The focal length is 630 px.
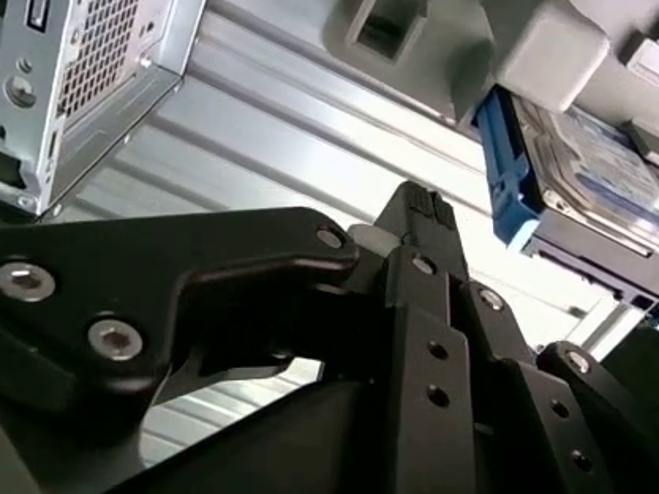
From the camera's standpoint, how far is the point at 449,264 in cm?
13.6

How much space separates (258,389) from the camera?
0.496 m

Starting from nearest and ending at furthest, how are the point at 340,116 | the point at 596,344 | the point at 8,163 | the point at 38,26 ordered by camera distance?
the point at 38,26 < the point at 8,163 < the point at 340,116 < the point at 596,344

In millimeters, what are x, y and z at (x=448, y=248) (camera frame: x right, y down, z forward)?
(27, 0, 143)

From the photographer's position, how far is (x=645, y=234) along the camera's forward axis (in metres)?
0.227

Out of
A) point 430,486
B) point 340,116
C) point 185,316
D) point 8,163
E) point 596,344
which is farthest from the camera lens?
point 596,344

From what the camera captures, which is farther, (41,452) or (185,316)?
(185,316)

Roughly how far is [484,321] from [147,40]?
0.258 meters

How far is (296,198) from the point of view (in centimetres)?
40.2

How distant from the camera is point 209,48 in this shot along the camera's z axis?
1.170 feet

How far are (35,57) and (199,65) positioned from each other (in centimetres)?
18.3

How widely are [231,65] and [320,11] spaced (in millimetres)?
60

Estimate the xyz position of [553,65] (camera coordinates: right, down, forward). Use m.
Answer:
(0.071, -0.058, 0.195)

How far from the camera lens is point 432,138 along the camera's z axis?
1.210 feet

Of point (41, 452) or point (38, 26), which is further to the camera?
point (38, 26)

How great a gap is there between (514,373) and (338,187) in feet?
0.990

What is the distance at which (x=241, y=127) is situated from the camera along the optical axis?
1.247 feet

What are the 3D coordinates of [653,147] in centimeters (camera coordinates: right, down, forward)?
(16.8, -5.2, 31.3)

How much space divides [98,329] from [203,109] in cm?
31.9

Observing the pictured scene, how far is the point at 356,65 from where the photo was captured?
34.6cm

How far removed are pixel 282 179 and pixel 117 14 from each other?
15.7cm

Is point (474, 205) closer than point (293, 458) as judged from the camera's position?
No

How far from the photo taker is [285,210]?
0.118 metres
